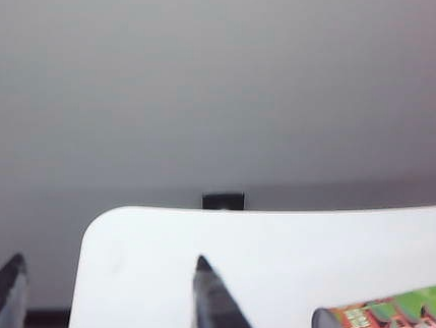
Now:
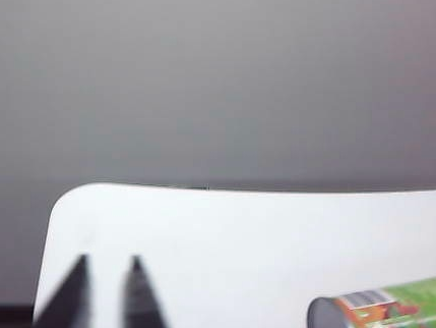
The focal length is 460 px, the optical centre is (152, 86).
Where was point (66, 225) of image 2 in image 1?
[96, 251]
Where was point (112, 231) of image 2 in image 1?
[139, 256]
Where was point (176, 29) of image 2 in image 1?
[198, 43]
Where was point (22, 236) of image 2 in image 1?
[66, 244]
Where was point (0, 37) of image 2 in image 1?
[32, 61]
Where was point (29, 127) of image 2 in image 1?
[65, 143]
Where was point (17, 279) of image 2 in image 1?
[64, 283]
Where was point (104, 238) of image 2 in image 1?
[131, 264]
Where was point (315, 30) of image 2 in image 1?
[340, 34]
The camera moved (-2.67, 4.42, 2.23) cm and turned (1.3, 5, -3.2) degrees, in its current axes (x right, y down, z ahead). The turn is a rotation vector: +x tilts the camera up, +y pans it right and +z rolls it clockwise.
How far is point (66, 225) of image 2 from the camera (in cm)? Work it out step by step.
Same point in image 1: (96, 251)
Lens distortion: small
Corrected for the turn = (96, 251) rotated by (-1.3, -5, 3.2) degrees = (44, 261)
Disparity in y = 261 − 225 = 36 px
Pixels from centre = 261 − 86 = 175 px
Depth = (focal length × move down − pixels from centre × move ahead) / disparity = (460 × 4.42 − 175 × 2.23) / 36 = (2033.2 − 390.25) / 36 = 1642.95 / 36 = 45.6 cm
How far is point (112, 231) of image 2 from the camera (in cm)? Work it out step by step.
Same point in image 1: (139, 256)
Lens distortion: small
Corrected for the turn = (139, 256) rotated by (-1.3, -5, 3.2) degrees = (88, 267)
Disparity in y = 267 − 231 = 36 px
Pixels from centre = 267 − 86 = 181 px
Depth = (focal length × move down − pixels from centre × move ahead) / disparity = (460 × 4.42 − 181 × 2.23) / 36 = (2033.2 − 403.63) / 36 = 1629.57 / 36 = 45.3 cm
